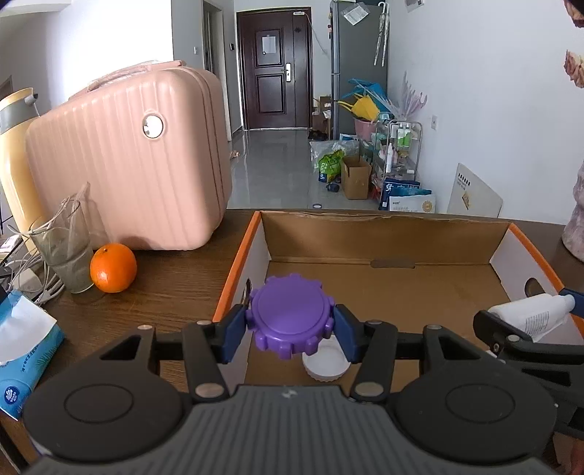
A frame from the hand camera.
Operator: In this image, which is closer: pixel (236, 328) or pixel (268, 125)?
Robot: Pixel (236, 328).
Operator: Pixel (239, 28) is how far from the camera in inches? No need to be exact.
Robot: Pixel (239, 28) sits about 131 inches away.
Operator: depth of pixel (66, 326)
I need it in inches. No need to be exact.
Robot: Its depth is about 9 inches.
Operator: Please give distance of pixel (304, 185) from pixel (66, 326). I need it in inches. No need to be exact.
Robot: I get 92 inches.
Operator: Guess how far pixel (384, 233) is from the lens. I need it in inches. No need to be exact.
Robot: Somewhere near 12 inches.
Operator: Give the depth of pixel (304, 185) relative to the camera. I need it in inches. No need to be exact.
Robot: Depth: 97 inches.
